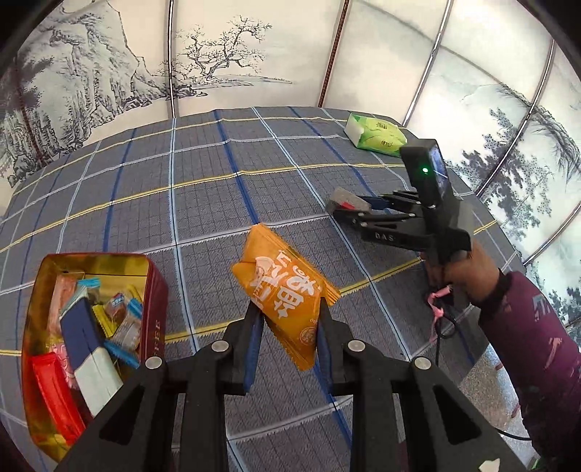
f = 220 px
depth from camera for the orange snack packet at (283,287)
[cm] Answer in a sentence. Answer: The camera sees the orange snack packet at (283,287) at a depth of 9.8 centimetres.
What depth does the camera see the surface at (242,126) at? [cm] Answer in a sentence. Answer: Looking through the camera, the surface at (242,126) is about 43.1 centimetres away.
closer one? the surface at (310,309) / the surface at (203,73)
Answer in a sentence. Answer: Between the surface at (310,309) and the surface at (203,73), the lens is nearest to the surface at (310,309).
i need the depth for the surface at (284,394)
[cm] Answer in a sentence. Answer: The surface at (284,394) lies at roughly 17.4 centimetres from the camera.
